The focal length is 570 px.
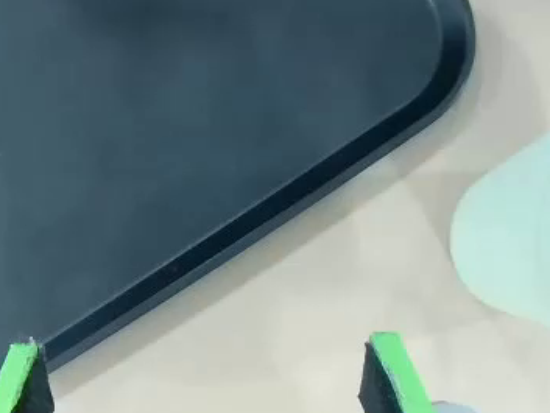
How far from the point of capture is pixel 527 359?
24.7cm

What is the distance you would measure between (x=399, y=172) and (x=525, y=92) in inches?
3.17

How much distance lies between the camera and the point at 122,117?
256mm

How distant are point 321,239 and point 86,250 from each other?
0.108 metres

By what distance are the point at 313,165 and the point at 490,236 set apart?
8.9 cm

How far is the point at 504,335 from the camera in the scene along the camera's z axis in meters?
0.249

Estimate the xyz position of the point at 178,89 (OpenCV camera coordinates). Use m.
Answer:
(-0.045, -0.055, 0.257)

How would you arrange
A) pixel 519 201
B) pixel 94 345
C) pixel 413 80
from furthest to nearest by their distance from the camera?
pixel 413 80
pixel 94 345
pixel 519 201

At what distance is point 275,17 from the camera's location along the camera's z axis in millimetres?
262

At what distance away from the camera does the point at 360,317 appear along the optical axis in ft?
0.817

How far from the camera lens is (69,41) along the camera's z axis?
0.260 metres

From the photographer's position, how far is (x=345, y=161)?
25.0cm

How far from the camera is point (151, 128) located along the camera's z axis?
255 mm

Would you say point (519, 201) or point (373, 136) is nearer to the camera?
point (519, 201)

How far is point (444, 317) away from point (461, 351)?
1.9 centimetres

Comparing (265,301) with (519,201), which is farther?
(265,301)

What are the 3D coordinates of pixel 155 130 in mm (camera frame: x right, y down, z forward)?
(-55, -35, 255)

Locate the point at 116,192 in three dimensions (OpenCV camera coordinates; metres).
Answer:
(-0.073, -0.006, 0.251)

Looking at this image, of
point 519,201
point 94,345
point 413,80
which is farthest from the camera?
point 413,80

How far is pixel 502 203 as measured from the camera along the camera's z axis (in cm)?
18.5

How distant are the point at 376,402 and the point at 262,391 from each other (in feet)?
0.424

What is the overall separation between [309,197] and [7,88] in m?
0.160
